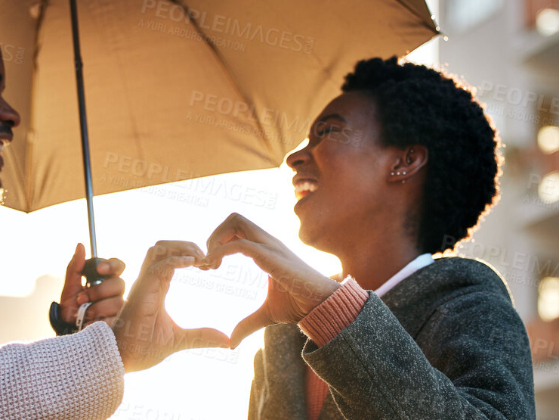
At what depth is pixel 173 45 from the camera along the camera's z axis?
438 cm

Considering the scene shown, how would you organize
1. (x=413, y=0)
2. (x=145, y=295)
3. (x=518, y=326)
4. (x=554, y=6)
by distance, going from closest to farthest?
(x=145, y=295) → (x=518, y=326) → (x=413, y=0) → (x=554, y=6)

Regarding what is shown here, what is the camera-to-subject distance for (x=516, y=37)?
29.5 meters

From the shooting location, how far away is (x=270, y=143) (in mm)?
4477

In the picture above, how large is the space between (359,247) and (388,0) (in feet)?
2.60

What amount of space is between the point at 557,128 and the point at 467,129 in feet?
84.9

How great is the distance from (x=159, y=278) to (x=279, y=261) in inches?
10.2

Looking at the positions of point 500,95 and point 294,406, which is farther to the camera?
point 500,95

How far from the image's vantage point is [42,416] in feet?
8.59

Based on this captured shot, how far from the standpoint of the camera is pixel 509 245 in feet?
98.6

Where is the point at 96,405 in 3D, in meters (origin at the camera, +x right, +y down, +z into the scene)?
(-0.34, 0.37, 2.68)

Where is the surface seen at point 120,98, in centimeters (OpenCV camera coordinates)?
(-48, -34, 432)

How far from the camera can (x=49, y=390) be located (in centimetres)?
264

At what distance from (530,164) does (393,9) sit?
25.4 m

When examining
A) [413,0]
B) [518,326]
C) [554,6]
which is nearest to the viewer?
[518,326]

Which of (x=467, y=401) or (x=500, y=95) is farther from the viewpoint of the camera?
(x=500, y=95)

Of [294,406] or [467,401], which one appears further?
[294,406]

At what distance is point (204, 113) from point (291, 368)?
98 centimetres

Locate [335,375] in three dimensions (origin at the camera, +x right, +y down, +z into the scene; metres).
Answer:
(0.12, 0.34, 3.00)

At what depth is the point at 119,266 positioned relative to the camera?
334 centimetres

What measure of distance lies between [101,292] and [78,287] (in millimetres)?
376

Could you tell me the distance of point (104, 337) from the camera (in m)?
2.74

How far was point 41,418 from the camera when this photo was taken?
103 inches
